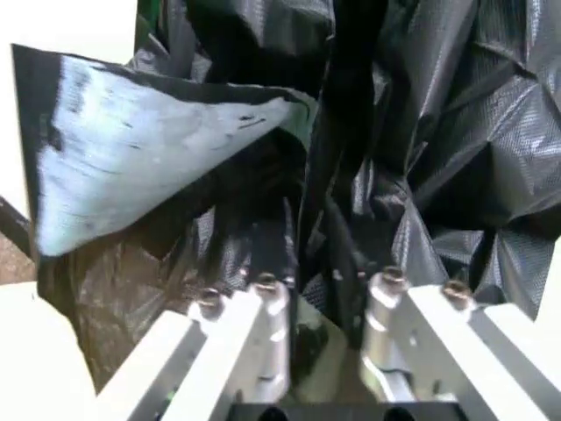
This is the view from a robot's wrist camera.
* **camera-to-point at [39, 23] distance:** 33.2 cm
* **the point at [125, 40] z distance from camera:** 30.0 cm
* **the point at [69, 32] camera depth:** 32.2 cm
